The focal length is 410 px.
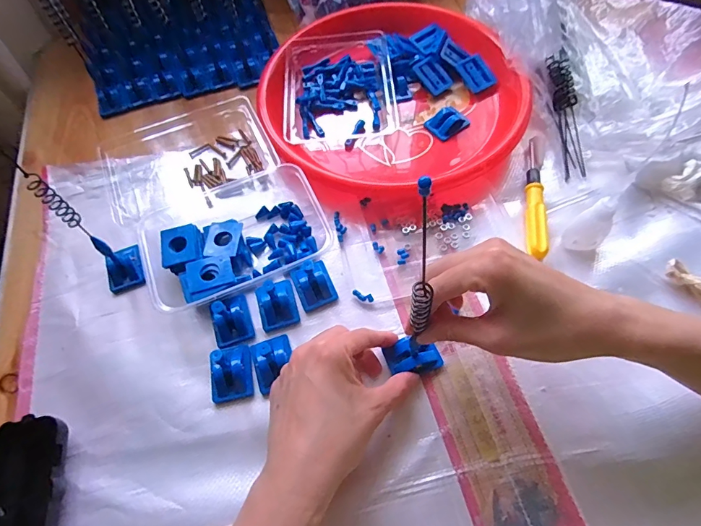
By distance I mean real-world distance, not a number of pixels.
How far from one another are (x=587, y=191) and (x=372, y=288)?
24.9cm

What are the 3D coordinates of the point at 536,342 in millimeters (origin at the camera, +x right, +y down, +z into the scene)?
(115, 49, 254)

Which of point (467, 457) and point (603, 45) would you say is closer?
point (467, 457)

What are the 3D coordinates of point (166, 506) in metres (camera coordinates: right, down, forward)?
(-0.137, 0.181, 0.306)

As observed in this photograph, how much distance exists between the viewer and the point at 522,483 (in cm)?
30.1

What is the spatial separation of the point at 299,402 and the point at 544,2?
44.3 centimetres

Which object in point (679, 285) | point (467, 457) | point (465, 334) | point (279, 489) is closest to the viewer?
point (279, 489)

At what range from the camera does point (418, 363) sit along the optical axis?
338mm

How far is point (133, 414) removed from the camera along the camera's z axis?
34.0 cm

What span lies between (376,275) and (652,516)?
0.274 m

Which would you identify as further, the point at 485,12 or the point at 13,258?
the point at 485,12

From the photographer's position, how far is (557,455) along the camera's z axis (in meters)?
0.309

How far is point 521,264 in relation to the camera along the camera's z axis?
25.4cm

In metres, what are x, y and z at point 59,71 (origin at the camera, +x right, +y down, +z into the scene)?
(-0.402, -0.264, 0.567)

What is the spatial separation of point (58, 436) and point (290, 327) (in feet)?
0.638

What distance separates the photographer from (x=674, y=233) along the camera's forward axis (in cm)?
39.5

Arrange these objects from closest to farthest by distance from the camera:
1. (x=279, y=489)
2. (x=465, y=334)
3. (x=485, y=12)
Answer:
(x=279, y=489)
(x=465, y=334)
(x=485, y=12)

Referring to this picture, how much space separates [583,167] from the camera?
434mm

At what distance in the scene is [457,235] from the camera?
0.401m

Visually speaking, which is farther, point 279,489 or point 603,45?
point 603,45

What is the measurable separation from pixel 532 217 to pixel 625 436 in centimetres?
19.9

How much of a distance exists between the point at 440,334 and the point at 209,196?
297 mm

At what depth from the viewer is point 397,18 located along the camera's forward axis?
532mm
